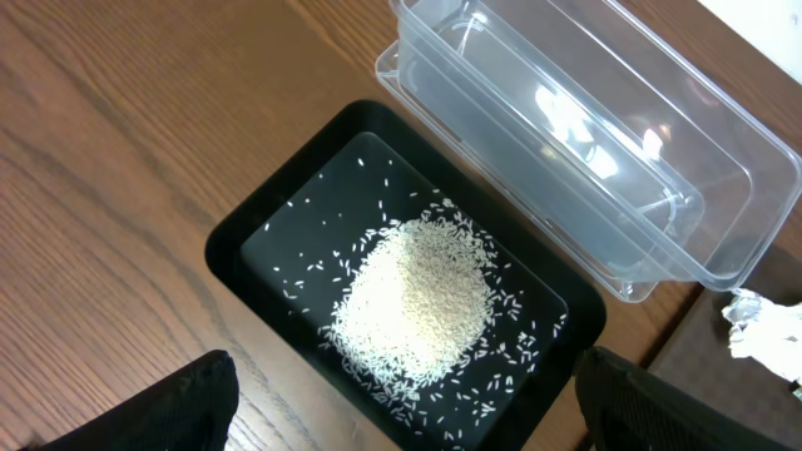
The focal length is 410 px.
Question: fingers to the black tray near [366, 135] how far
(in centimetres) Digits only.
Answer: 29.8

